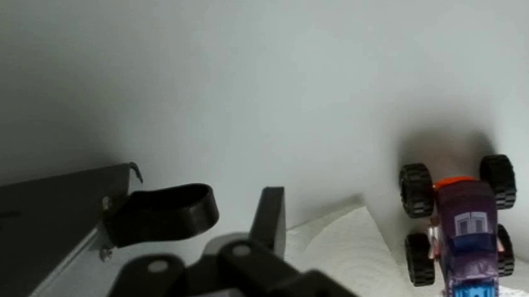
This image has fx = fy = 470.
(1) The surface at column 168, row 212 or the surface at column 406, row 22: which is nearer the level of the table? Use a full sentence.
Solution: The one that's lower is the surface at column 406, row 22.
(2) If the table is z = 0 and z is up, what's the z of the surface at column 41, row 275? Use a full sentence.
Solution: Relative to the table, the height of the surface at column 41, row 275 is 4.0 inches.
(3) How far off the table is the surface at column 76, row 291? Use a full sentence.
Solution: Relative to the table, the height of the surface at column 76, row 291 is 3.6 inches.
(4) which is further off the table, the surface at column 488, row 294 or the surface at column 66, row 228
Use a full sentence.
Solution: Of the surface at column 488, row 294 and the surface at column 66, row 228, the surface at column 66, row 228 is higher.
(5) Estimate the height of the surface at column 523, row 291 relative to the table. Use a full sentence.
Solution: The surface at column 523, row 291 is 1.0 inches above the table.
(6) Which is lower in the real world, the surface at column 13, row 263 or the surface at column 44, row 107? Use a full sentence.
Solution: The one that's lower is the surface at column 44, row 107.
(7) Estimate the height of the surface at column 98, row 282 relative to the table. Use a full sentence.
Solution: The surface at column 98, row 282 is 3.1 inches above the table.
